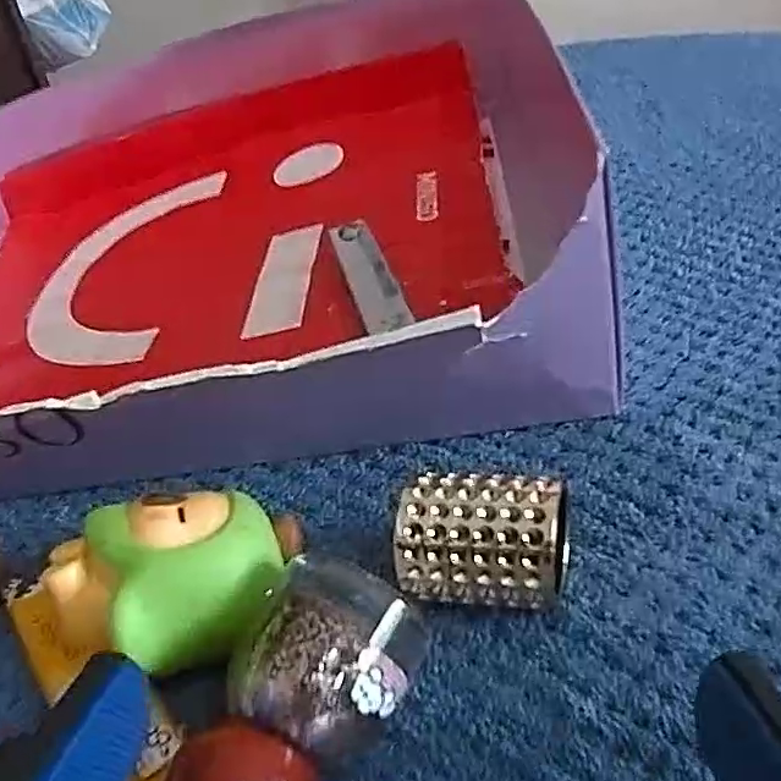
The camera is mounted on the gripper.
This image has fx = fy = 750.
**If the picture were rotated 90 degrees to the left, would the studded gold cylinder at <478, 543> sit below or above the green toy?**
above

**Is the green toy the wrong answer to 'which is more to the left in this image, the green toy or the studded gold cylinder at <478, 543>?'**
no

